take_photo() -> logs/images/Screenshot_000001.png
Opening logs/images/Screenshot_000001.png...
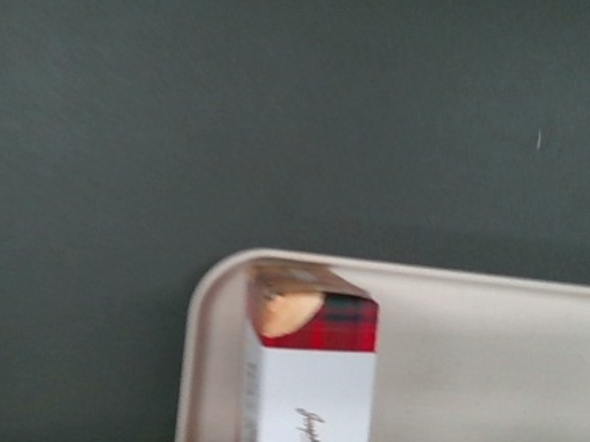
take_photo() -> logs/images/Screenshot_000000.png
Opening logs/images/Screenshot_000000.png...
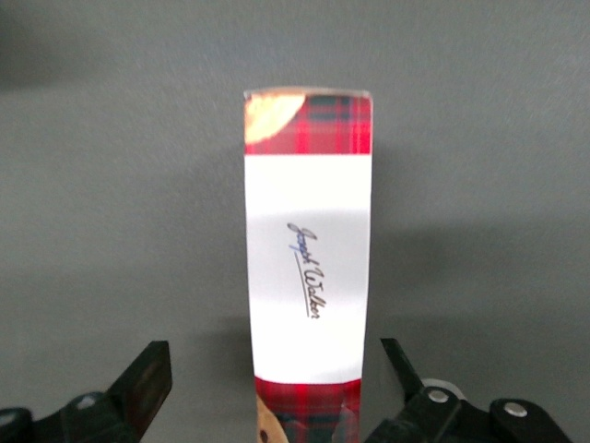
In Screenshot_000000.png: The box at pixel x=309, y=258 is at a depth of 12.1 centimeters.
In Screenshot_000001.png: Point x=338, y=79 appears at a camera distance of 26.0 centimeters.
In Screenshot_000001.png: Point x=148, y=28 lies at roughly 24.8 centimeters from the camera.
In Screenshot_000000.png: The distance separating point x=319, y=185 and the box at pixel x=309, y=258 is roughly 2.4 centimeters.
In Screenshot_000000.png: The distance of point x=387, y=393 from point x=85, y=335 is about 18.3 centimeters.
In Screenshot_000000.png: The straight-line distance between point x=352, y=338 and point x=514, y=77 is 16.3 centimeters.
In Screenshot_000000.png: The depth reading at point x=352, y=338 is 12.4 centimeters.
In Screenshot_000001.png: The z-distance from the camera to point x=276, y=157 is 25.7 centimeters.
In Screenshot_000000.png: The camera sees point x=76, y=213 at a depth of 20.7 centimeters.
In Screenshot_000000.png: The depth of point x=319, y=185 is 11.8 centimeters.
